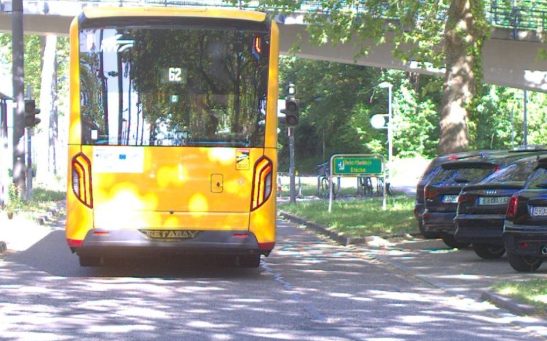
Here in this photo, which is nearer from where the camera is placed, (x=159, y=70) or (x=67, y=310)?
(x=67, y=310)

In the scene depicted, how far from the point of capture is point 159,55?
926 inches

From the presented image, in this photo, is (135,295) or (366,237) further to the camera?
(366,237)

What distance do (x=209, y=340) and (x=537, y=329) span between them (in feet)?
10.3

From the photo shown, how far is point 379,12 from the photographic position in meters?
57.0

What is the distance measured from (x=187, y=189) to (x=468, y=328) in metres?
6.10

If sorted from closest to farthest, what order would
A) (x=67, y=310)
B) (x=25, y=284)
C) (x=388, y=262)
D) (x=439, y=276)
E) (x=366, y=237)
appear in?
(x=67, y=310) < (x=25, y=284) < (x=439, y=276) < (x=388, y=262) < (x=366, y=237)

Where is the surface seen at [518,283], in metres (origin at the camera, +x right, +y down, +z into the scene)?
(2.86, 1.32, 23.57)

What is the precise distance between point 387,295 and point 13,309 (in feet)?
15.0

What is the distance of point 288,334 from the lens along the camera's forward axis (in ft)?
56.4

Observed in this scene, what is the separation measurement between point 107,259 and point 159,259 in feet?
2.17

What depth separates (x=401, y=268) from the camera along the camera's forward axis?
27274mm

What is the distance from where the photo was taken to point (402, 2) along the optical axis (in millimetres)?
46570

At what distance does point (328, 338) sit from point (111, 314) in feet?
9.76

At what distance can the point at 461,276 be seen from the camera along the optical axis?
2494cm

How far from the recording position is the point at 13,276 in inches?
968

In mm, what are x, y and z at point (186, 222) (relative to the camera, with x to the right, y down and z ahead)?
(-1016, 603, 23441)

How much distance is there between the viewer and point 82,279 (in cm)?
2462

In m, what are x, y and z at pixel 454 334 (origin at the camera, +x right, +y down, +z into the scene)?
(1.57, 1.41, 17.44)

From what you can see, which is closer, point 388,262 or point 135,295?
point 135,295

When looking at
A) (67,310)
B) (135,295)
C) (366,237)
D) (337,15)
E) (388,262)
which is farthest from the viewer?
(337,15)

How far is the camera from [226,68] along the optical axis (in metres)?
23.4

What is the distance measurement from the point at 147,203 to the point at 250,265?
1412 millimetres
